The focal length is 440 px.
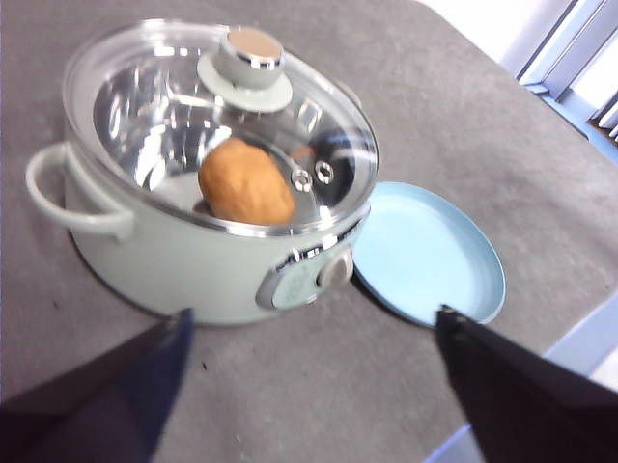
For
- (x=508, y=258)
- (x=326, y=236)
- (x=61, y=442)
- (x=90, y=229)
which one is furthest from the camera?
(x=508, y=258)

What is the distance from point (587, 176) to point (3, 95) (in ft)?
2.896

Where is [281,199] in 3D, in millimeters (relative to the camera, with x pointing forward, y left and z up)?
(365, 29, 28)

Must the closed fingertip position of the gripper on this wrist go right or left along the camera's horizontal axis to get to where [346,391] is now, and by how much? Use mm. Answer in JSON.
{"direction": "right", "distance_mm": 26}

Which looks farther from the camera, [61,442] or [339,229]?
[339,229]

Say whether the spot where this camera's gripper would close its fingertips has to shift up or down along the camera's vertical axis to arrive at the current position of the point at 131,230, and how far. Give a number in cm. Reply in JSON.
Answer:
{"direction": "up", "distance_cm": 2.8}

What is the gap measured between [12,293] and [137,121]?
167 mm

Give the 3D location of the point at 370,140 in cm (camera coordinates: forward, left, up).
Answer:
(39.4, -4.9, 8.3)

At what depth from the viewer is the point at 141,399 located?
10.0 cm

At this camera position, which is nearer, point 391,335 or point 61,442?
point 61,442

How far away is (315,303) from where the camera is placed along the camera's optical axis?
0.422 meters

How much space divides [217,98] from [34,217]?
8.24 inches

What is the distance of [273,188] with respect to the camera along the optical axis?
1.193ft

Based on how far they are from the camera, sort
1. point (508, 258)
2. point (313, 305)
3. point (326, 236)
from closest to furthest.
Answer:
point (326, 236) → point (313, 305) → point (508, 258)

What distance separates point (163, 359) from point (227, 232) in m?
0.165

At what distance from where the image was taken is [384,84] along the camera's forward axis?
2.490ft

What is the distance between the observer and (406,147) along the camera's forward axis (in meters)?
0.654

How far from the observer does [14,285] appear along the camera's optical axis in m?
0.343

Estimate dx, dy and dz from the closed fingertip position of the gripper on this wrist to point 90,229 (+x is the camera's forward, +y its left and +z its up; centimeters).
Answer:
(13.1, 13.5, 2.9)

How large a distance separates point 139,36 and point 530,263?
514mm

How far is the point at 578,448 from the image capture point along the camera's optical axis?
74 mm

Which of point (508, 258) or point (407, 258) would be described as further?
point (508, 258)

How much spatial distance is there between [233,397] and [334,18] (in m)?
0.769

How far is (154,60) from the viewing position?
0.372 m

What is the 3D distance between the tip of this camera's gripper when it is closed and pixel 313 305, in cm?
29.1

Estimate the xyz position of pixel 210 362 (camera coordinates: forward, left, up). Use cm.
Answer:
(35.4, 8.6, -10.5)

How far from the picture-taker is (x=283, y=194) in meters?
0.368
